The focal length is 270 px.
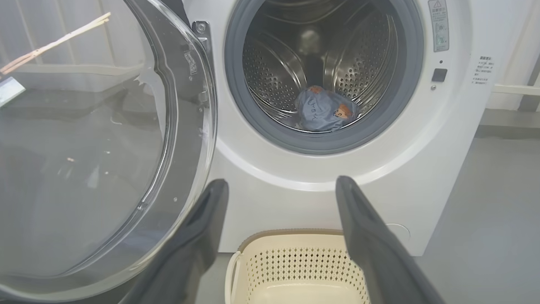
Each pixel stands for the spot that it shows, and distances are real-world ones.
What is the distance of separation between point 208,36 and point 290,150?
244 mm

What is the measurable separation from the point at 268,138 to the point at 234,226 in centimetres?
21.8

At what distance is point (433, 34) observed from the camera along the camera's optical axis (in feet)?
1.29

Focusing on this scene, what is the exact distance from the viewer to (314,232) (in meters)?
0.55

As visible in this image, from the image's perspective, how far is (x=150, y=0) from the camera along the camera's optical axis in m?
0.23

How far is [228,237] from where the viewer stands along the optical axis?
61.5 cm

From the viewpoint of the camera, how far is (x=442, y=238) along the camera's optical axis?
0.68 metres

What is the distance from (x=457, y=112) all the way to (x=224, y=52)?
401 millimetres

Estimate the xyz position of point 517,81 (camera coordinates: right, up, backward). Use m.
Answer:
(1.195, 0.335, -1.179)

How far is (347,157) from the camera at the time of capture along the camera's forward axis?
1.697ft

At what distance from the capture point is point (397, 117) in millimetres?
467

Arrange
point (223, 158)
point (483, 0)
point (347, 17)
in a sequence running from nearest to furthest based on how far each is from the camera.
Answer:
1. point (483, 0)
2. point (223, 158)
3. point (347, 17)

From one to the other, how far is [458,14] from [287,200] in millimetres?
431

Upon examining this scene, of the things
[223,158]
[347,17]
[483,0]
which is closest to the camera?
[483,0]

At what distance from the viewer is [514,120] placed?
1.17 m

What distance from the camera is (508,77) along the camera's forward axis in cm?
116.8

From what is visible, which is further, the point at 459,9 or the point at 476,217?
the point at 476,217

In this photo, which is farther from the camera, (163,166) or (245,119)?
(245,119)

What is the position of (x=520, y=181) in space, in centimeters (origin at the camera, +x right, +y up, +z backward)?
(88.9, -10.7, -88.6)

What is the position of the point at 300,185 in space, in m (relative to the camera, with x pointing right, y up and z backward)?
(0.061, -0.068, -0.542)

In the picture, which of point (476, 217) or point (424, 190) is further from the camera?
point (476, 217)

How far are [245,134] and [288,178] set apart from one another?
0.12 m

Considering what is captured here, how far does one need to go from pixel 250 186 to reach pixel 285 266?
0.19m
